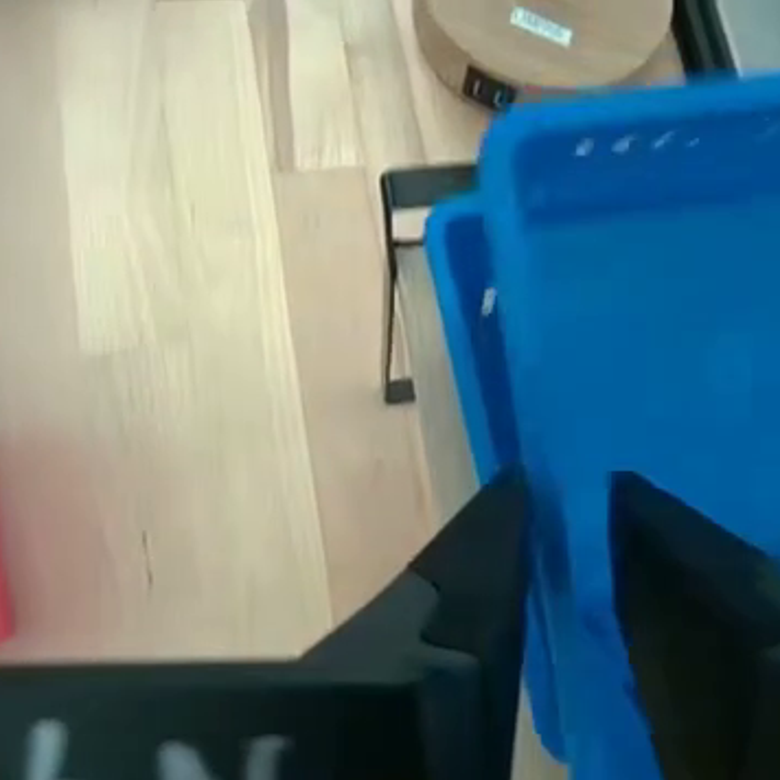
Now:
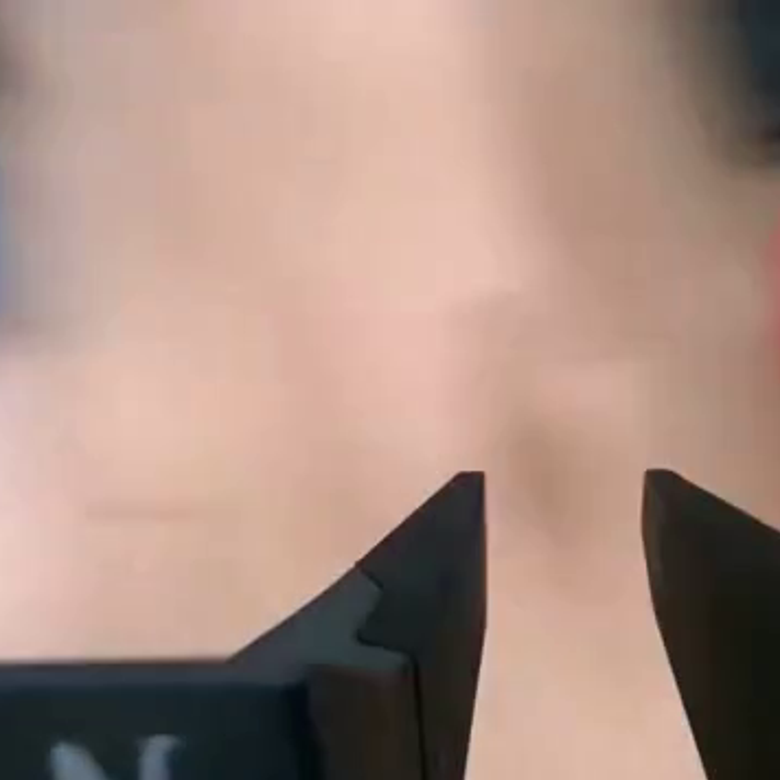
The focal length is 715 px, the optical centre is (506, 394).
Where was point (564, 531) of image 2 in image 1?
out of view
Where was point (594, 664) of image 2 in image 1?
out of view
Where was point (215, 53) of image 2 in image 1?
[44, 513]
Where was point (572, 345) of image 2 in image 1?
out of view
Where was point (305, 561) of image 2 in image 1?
out of view
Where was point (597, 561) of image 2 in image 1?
out of view
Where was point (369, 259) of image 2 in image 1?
out of view
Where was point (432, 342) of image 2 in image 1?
out of view
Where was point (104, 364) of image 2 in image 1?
out of view
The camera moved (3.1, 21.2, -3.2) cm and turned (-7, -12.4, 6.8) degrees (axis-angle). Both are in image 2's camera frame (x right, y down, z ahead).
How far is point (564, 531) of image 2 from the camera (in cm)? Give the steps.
Match in image 1: out of view, so can't triangulate
Estimated depth ≈ 33.6 cm
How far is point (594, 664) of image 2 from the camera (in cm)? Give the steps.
Match in image 1: out of view, so can't triangulate
Estimated depth ≈ 32.8 cm
